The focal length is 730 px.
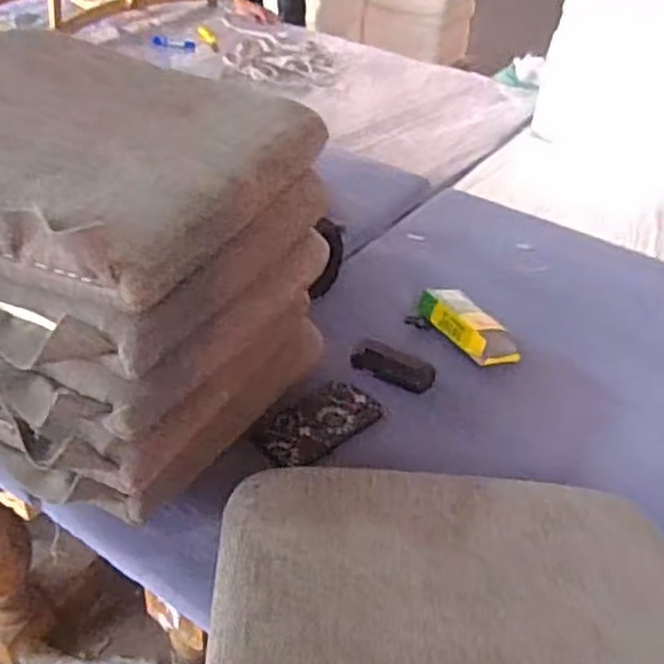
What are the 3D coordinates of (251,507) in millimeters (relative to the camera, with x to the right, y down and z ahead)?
(-77, 167, 670)

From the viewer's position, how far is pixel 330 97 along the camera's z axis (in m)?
2.161

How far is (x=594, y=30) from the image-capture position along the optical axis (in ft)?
6.466

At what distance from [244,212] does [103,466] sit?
27.2cm

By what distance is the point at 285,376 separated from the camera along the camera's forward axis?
2.849 feet

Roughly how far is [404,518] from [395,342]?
14.49 inches

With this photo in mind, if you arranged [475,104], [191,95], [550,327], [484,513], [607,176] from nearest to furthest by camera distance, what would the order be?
[484,513] < [191,95] < [550,327] < [607,176] < [475,104]

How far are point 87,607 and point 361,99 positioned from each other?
1536mm

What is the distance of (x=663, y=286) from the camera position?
116.5 cm

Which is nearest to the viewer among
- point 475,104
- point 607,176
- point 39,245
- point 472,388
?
point 39,245

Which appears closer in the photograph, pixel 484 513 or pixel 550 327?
pixel 484 513

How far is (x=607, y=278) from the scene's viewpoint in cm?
118.2

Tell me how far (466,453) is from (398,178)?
73.7cm

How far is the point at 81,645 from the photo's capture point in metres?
1.336

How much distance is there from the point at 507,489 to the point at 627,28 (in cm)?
162.0

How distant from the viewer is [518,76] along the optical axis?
2378 millimetres

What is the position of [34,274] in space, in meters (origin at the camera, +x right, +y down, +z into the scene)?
(-0.248, -0.046, 0.602)

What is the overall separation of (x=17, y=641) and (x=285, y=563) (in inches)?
37.57

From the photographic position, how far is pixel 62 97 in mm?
772

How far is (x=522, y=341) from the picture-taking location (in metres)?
1.066

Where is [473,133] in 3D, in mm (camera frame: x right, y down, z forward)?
(359, -504, 2000)

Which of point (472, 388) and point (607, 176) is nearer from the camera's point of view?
point (472, 388)

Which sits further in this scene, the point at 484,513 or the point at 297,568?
the point at 484,513
